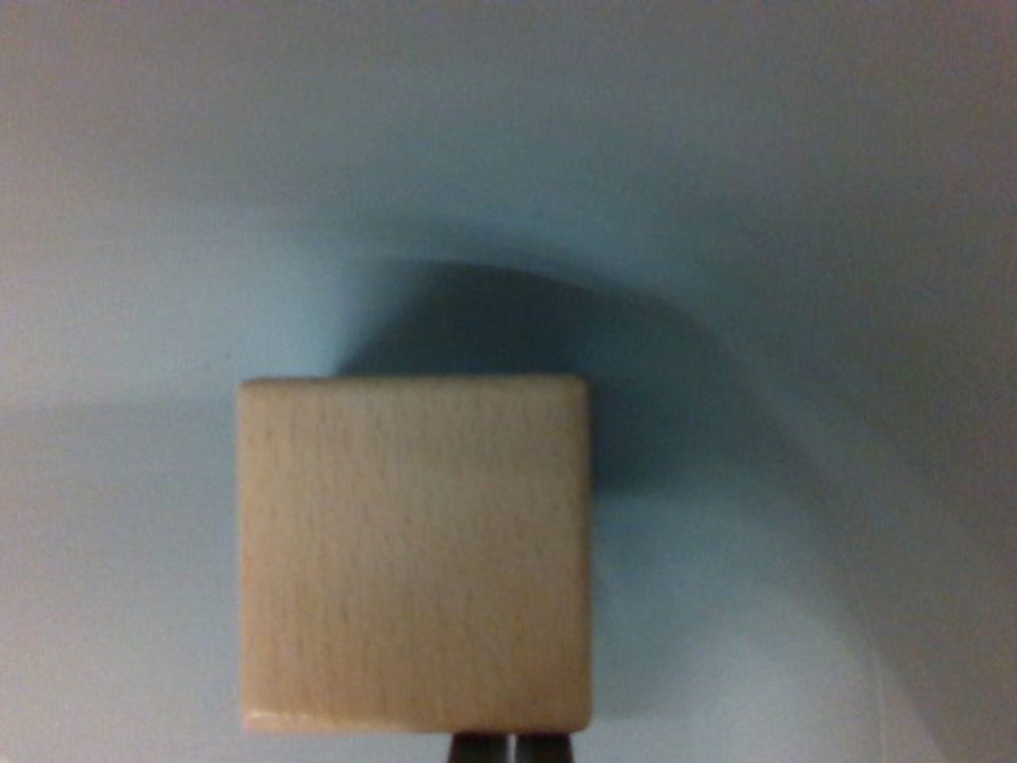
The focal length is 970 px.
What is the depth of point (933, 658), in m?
0.162
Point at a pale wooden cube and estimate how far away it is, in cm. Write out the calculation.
Position in the image: (415, 509)
Endpoints: (414, 377), (414, 730)
Size in the image = 730 - 377 = 353 px
Real size ≈ 4.5 cm
Distance from the camera = focal length × real size / size in the image = 970 × 4.5 / 353 = 12.4 cm
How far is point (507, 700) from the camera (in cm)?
12.3
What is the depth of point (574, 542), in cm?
12.3
